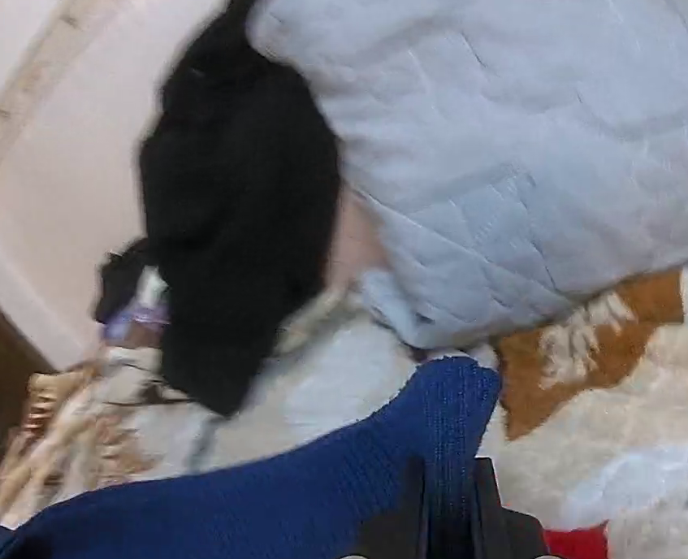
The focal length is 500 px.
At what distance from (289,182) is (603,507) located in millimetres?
372

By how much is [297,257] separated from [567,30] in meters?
0.31

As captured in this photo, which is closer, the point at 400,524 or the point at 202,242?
the point at 400,524

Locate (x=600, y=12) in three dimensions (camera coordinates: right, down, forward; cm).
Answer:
(15.1, -17.7, 25.4)

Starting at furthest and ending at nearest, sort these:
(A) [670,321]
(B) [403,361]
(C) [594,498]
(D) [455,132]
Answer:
(B) [403,361]
(D) [455,132]
(A) [670,321]
(C) [594,498]

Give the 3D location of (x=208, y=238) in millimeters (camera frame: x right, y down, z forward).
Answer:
(-135, -42, 483)

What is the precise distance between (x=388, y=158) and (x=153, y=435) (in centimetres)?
36.7

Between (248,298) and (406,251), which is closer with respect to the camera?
(406,251)

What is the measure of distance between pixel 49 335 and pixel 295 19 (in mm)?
1183

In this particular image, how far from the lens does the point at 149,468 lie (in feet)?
1.42

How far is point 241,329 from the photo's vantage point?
0.47 metres

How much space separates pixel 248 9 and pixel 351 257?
0.36m

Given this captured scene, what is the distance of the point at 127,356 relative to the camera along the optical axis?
0.58 meters

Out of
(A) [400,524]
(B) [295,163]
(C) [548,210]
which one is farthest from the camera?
(B) [295,163]

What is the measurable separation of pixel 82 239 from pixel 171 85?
1.757 ft

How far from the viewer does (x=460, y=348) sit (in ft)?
1.00

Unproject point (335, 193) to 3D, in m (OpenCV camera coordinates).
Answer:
(-0.009, -0.080, 0.467)

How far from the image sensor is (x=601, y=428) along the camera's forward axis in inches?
8.34

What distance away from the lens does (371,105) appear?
32.6 centimetres

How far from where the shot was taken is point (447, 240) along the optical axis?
282mm

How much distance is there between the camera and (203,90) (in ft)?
2.06

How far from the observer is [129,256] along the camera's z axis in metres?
0.93

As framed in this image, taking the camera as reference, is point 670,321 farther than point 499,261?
No
